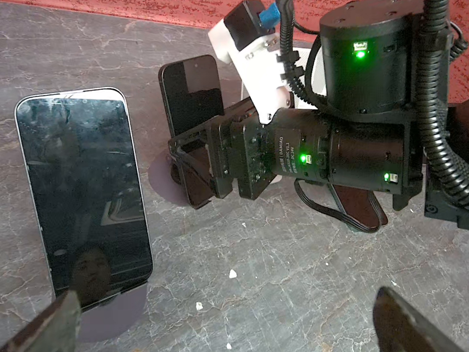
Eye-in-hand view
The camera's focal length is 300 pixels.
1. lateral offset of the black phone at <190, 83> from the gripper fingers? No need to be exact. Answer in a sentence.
Measured left/right from the fingertips, the black phone at <190, 83> sits 3 cm left.
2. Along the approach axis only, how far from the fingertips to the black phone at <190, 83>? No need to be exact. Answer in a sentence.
Along the tool axis, the black phone at <190, 83> sits beyond the tool tip by 24 cm.
